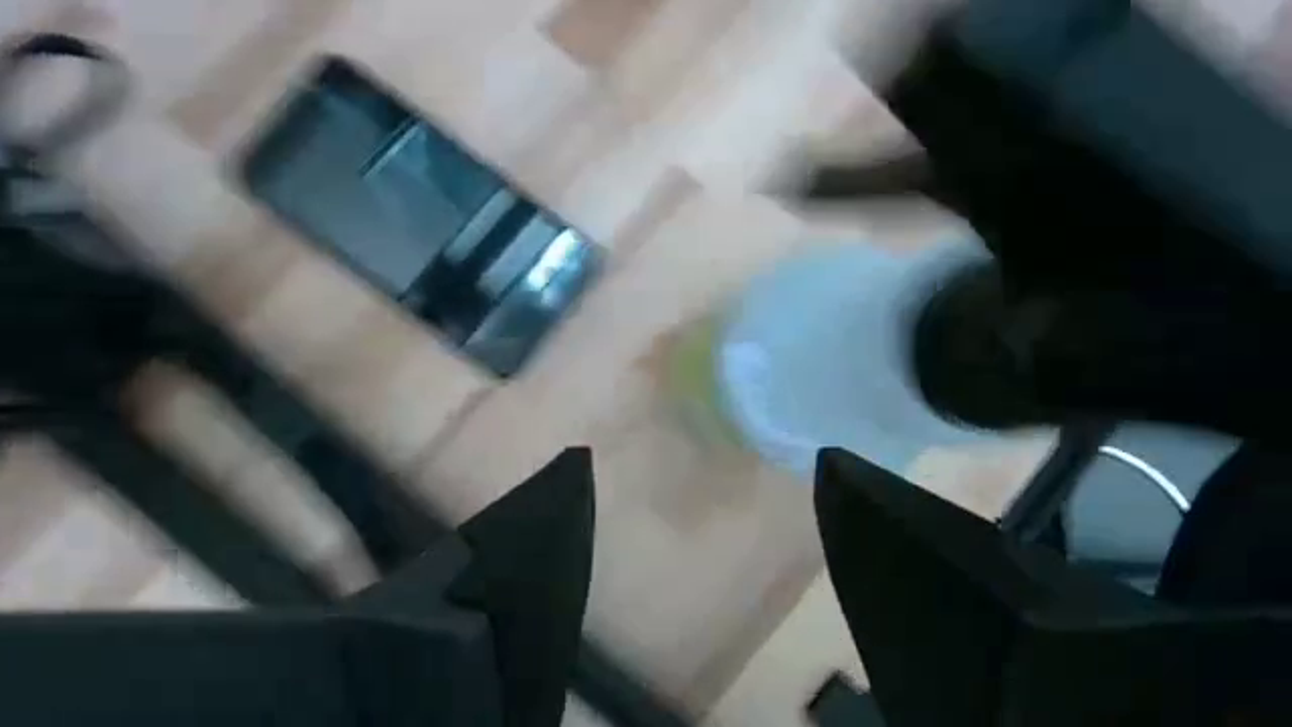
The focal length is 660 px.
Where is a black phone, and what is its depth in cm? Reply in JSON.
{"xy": [418, 219], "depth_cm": 30.4}
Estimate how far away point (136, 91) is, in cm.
27.8
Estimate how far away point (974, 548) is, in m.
0.07
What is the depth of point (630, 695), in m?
0.34
